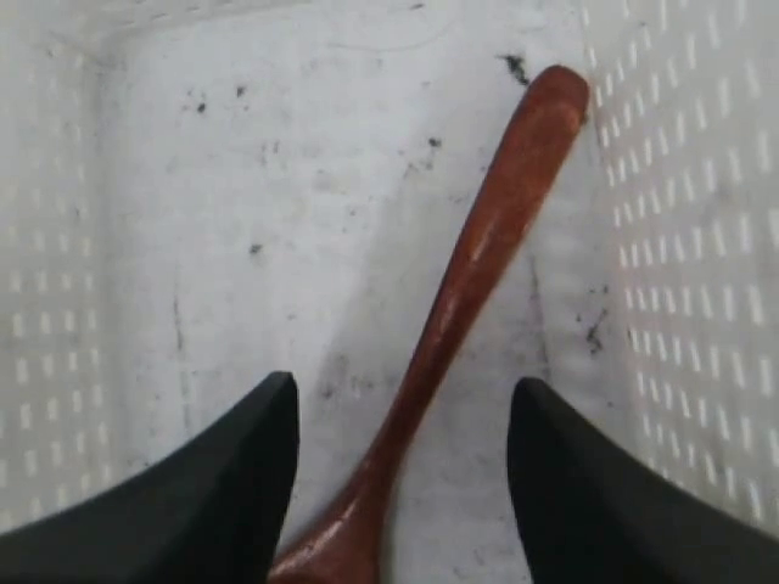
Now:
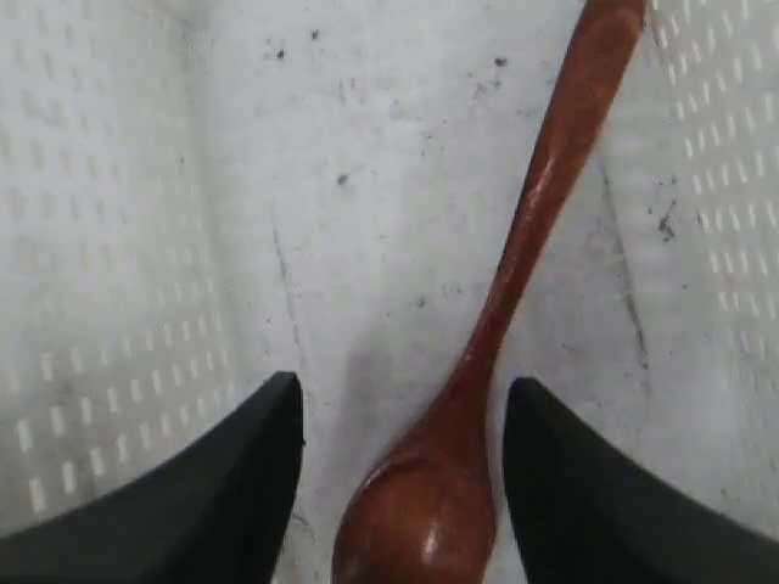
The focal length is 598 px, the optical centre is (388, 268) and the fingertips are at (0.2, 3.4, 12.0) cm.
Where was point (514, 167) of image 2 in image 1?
[438, 255]
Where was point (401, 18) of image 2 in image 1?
[335, 83]
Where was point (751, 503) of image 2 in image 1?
out of view
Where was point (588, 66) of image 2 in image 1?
[523, 156]
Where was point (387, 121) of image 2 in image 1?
[309, 191]
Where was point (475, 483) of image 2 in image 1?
out of view
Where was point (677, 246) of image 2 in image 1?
[604, 359]
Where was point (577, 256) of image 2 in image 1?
[498, 360]
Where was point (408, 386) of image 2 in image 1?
[304, 484]
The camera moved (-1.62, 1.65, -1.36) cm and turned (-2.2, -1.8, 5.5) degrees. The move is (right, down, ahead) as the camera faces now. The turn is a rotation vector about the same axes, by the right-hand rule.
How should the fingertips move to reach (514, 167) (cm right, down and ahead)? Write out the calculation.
Match in image 1: (438, 255)
Lens distortion: small
With the camera's turn undone = (438, 255) rotated by (2.2, 1.8, -5.5) degrees = (454, 226)
Parallax in x = 454 - 514 = -60 px
Pixels from centre = 454 - 388 = 66 px
Depth = (focal length * move right - pixels from centre * move ahead) / parallax = (598 * (-1.62) - 66 * (-1.36)) / (-60) = (-968.76 - (-89.76)) / (-60) = -879 / (-60) = 14.7 cm
Right of the camera = (x - centre x) * depth / focal length = (514 - 388) * 14.7 / 598 = 3.1 cm
Down from the camera = (y - centre y) * depth / focal length = (167 - 268) * 14.7 / 598 = -2.5 cm
From the fingertips = (right, down, depth) - fingertips = (3.1, -2.5, 14.7) - (0.2, 3.4, 12.0) = (2.9, -5.9, 2.7) cm
Would closing now pinch that exact spot? no
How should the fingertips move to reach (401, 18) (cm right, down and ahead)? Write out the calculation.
Match in image 1: (335, 83)
Lens distortion: small
With the camera's turn undone = (335, 83) rotated by (2.2, 1.8, -5.5) degrees = (335, 63)
Parallax in x = 335 - 401 = -66 px
Pixels from centre = 335 - 388 = -53 px
Depth = (focal length * move right - pixels from centre * move ahead) / parallax = (598 * (-1.62) - (-53) * (-1.36)) / (-66) = (-968.76 - 72.08) / (-66) = -1040.84 / (-66) = 15.8 cm
Right of the camera = (x - centre x) * depth / focal length = (401 - 388) * 15.8 / 598 = 0.3 cm
Down from the camera = (y - centre y) * depth / focal length = (18 - 268) * 15.8 / 598 = -6.6 cm
From the fingertips = (right, down, depth) - fingertips = (0.3, -6.6, 15.8) - (0.2, 3.4, 12.0) = (0.1, -10.0, 3.8) cm
Would closing now pinch that exact spot? no
